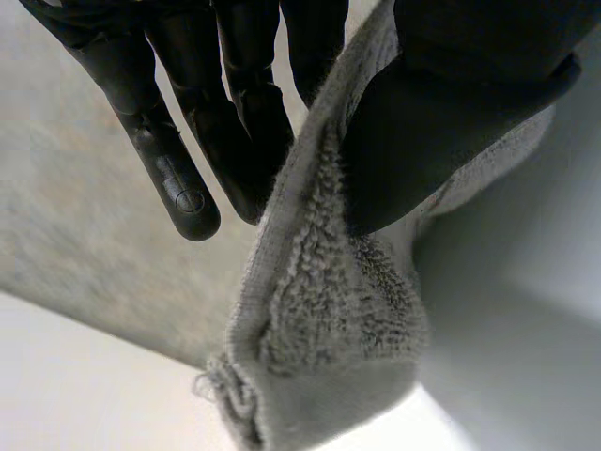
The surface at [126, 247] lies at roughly 611 millimetres from the camera.
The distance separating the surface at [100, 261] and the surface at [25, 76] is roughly 301 millimetres.
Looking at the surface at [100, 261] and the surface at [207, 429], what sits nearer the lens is the surface at [207, 429].
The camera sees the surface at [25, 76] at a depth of 549 millimetres.
